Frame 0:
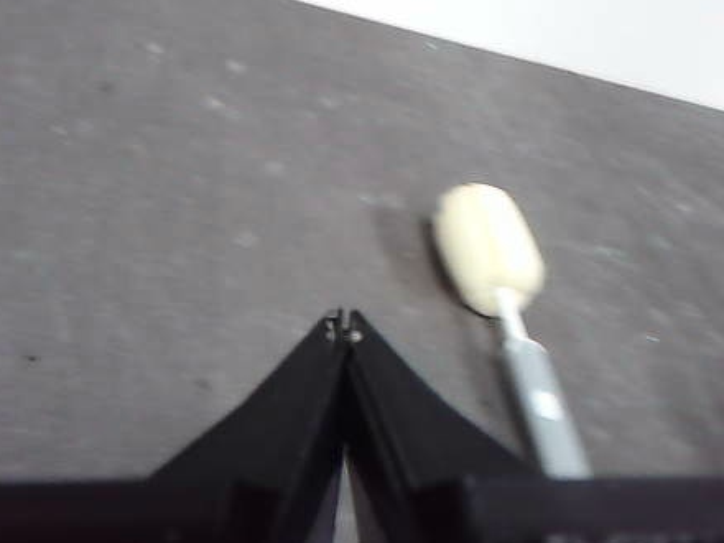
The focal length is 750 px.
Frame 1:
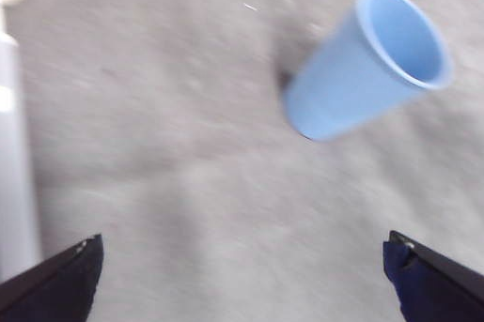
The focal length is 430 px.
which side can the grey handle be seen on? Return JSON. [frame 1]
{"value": "left"}
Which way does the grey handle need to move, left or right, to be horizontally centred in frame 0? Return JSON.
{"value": "left"}
